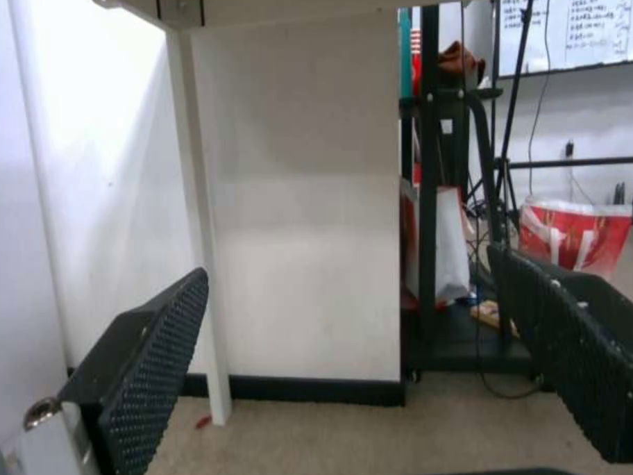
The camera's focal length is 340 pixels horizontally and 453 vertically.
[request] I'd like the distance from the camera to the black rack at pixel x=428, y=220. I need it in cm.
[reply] 86.4
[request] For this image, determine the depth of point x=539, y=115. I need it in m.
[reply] 2.507
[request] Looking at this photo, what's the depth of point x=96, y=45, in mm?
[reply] 789
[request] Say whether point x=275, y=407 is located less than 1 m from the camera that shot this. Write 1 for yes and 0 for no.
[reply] 1
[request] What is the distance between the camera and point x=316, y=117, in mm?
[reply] 743
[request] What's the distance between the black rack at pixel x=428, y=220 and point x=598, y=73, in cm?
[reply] 246.7
